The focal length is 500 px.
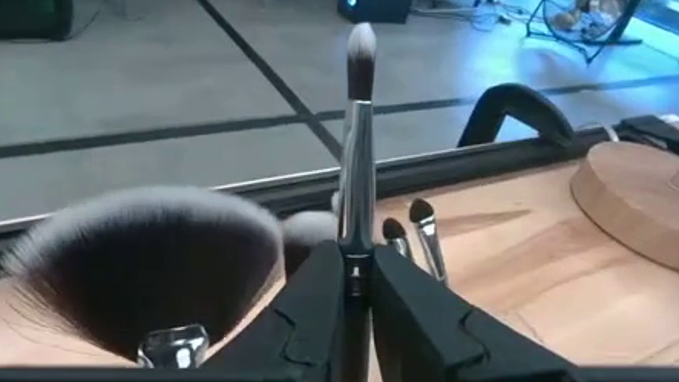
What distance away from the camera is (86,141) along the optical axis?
5.539ft

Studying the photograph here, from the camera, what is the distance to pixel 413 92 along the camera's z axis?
2.603 m

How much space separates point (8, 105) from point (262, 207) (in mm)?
1876

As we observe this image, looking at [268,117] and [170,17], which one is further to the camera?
[170,17]

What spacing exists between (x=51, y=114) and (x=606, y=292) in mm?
1923

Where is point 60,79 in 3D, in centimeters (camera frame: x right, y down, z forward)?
(-115.0, -46.1, 197.1)

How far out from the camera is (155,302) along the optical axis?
5.10 inches

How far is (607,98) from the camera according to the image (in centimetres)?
310.8

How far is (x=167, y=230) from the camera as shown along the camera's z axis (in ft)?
0.415

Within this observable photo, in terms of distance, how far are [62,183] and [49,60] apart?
0.871 meters

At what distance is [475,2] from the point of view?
12.683 feet

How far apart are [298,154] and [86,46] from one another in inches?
46.95

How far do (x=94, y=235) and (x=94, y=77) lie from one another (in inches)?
86.98

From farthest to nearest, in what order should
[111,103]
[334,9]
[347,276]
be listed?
[334,9] > [111,103] > [347,276]

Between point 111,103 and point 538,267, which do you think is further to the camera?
point 111,103

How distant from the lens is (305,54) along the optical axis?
2.701 m

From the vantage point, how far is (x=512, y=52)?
3.468 meters

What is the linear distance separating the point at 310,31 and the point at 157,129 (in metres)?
1.466

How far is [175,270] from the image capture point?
12.9 centimetres

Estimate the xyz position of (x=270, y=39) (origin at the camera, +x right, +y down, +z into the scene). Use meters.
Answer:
(-0.392, -0.856, 2.774)

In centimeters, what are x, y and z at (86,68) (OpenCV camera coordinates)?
(-109.9, -53.2, 208.4)

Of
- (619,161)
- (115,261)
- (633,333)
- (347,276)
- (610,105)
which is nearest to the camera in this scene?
(347,276)

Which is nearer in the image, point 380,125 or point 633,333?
point 633,333
